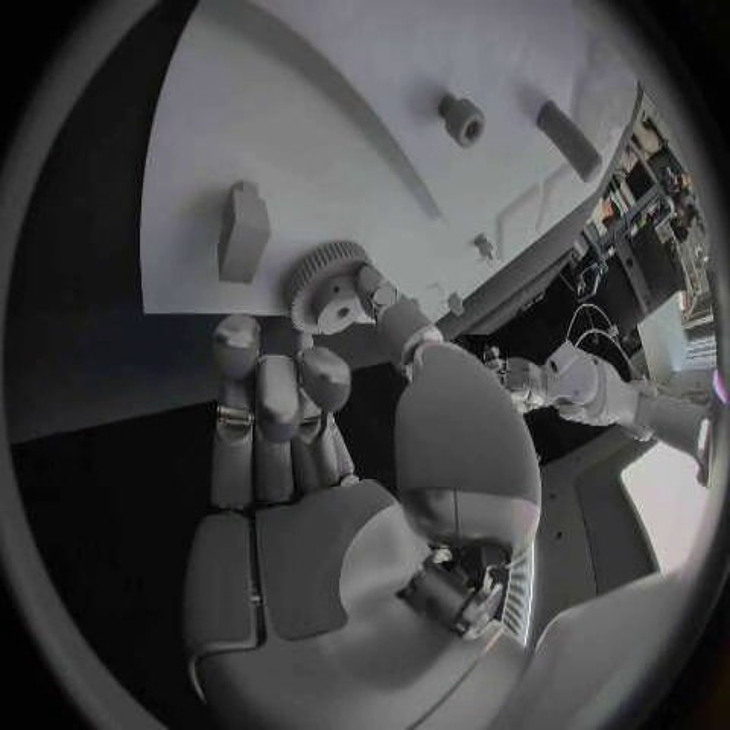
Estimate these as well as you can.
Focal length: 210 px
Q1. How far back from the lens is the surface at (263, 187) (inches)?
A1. 2.5

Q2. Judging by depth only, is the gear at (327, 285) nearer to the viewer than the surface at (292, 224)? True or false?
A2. false

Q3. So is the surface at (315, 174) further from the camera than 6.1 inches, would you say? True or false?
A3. false

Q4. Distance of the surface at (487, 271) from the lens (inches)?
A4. 10.2

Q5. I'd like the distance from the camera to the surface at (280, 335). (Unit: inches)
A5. 6.9

